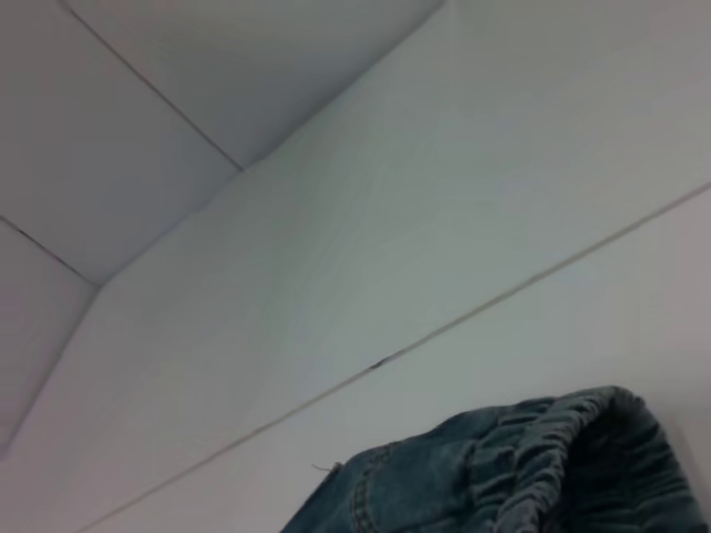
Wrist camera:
- How far back from the lens is the spot at (x=240, y=350), in cm? Leave out the unit.
= 59.5
- How much farther than the spot at (x=291, y=513) is the spot at (x=127, y=143) from the camera, in cm? Leave out the unit.
= 59.9
- which of the spot at (x=634, y=146) and the spot at (x=179, y=453) does the camera see from farther away
= spot at (x=179, y=453)
- How far is the spot at (x=144, y=414) from where the picture was taken, in cm? Leave out the unit.
= 65.5
- please estimate depth for the spot at (x=223, y=339)
In cm, please. Leave out the unit.
= 64.1
